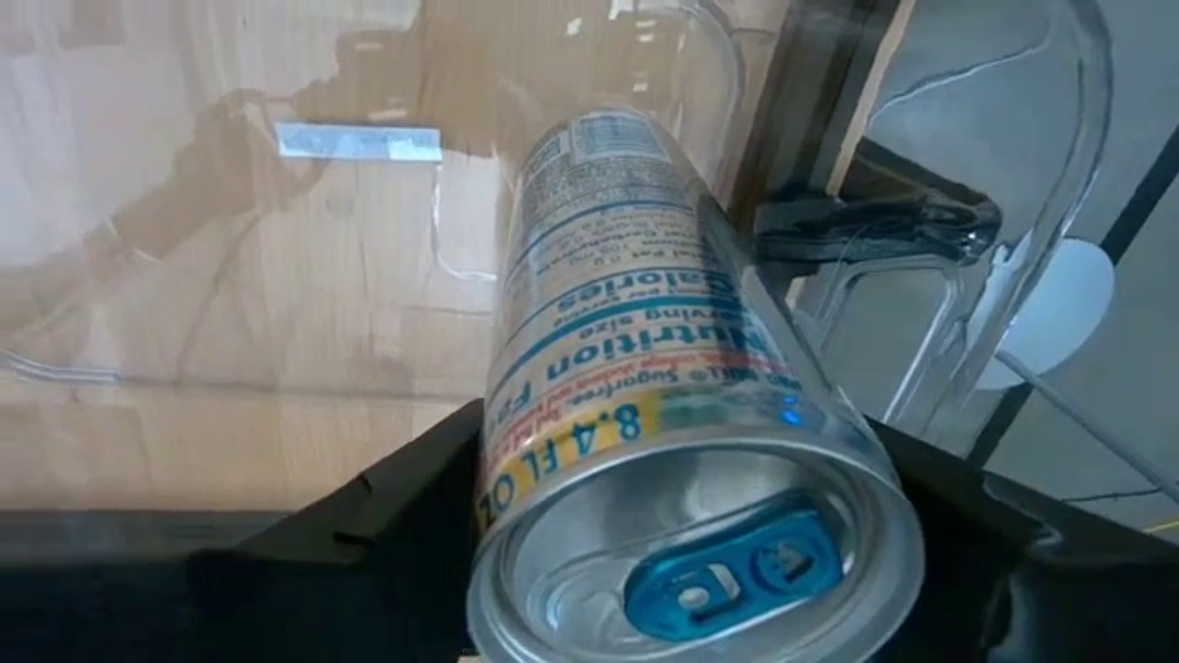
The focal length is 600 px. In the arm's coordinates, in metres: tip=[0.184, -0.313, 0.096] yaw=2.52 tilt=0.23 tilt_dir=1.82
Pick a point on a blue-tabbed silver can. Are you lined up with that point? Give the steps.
Blue-tabbed silver can: at (645, 424)
Where the gripper would land: (644, 434)
Error right in the picture ≈ -0.009 m
Error up in the picture ≈ 0.027 m
Picture right, in the arm's axes = (cos(yaw), sin(yaw)) = (cos(2.52), sin(2.52)) = (-0.813, 0.582)
Picture up, in the arm's axes = (-sin(yaw), cos(yaw)) = (-0.582, -0.813)
Move = error right · picture right + error up · picture up = -0.009 · (-0.813, 0.582) + 0.027 · (-0.582, -0.813) = (-0.008, -0.027) m
New position = tip + move = (0.184, -0.313) + (-0.008, -0.027) = (0.176, -0.340) m
Distance to move = √((-0.008)² + (-0.027)²) = 0.028 m
Lined up (within 0.02 m)? 0.028 ≥ 0.02, so no
